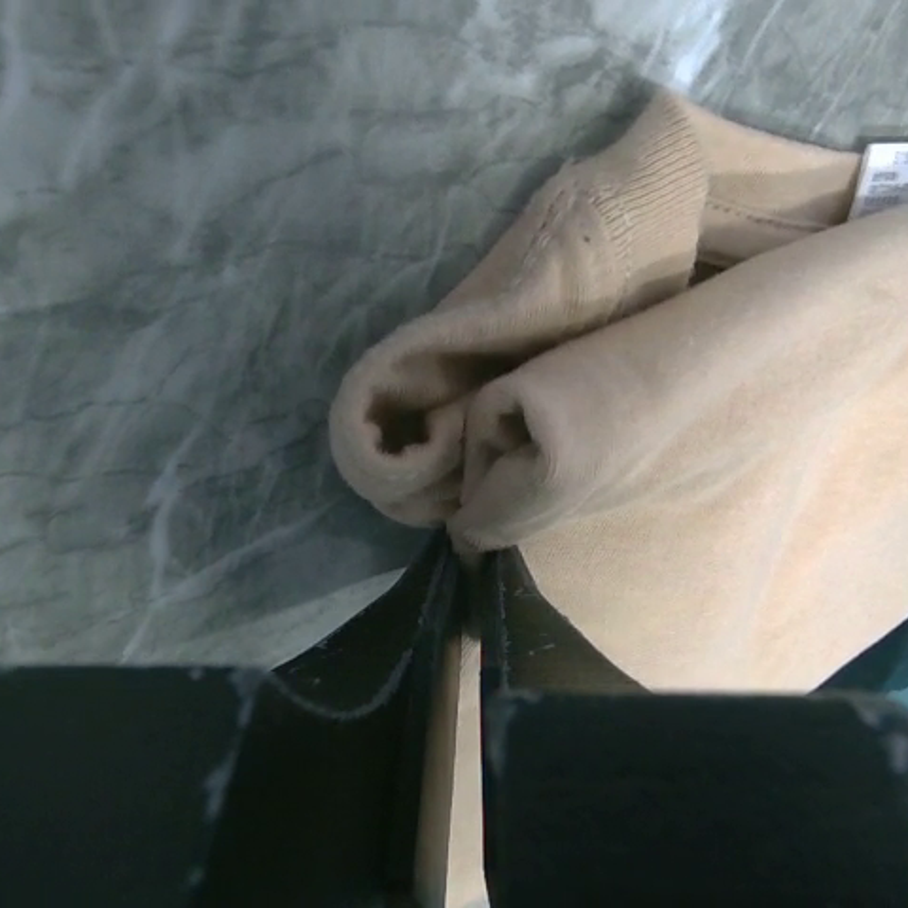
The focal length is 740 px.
Left/right offset of the tan cloth at (x=738, y=468) with respect to the end effector? Tell me briefly. Answer: About 5 cm right.
